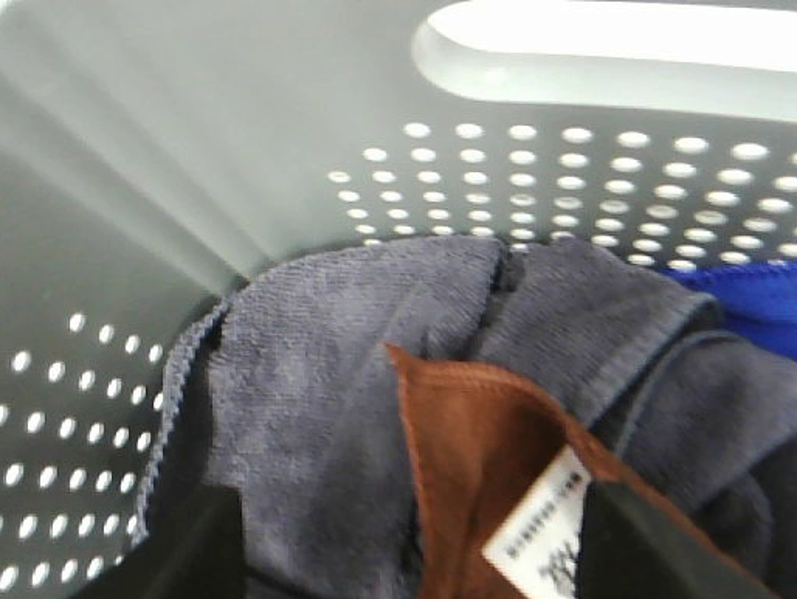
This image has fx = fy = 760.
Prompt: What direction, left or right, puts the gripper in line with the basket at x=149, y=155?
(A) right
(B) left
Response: B

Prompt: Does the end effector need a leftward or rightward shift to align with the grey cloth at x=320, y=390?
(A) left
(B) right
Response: A

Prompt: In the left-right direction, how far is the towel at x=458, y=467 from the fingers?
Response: Right: 10 millimetres

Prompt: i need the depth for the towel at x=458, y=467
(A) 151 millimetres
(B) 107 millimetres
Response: A

